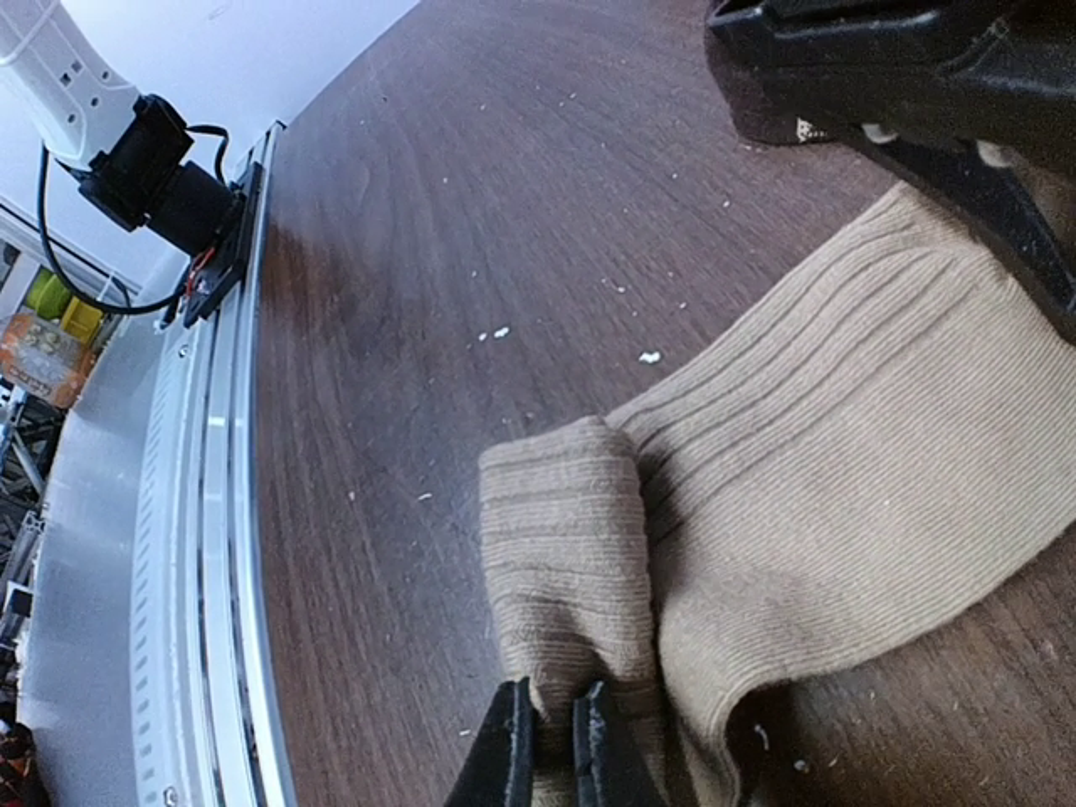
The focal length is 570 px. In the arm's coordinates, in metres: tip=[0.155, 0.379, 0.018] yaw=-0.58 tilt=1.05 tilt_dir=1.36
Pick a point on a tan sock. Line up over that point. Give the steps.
Tan sock: at (858, 463)
Going straight down, the gripper lands at: (555, 705)
Gap right in the picture: about 0.058 m
Gap up in the picture: about 0.037 m
Picture right, in the arm's axes = (cos(yaw), sin(yaw)) = (cos(-0.58), sin(-0.58)) = (0.836, -0.548)
Picture up, in the arm's axes = (-sin(yaw), cos(yaw)) = (0.548, 0.836)
Move = gap right * picture right + gap up * picture up = 0.058 * (0.836, -0.548) + 0.037 * (0.548, 0.836) = (0.069, -0.001) m
Target = tip + move = (0.155, 0.379) + (0.069, -0.001) = (0.224, 0.378) m
Length of the move = sqrt(0.069^2 + (-0.001)^2) = 0.069 m
Lined up before the move (within 0.02 m)? 0.069 >= 0.02, so no
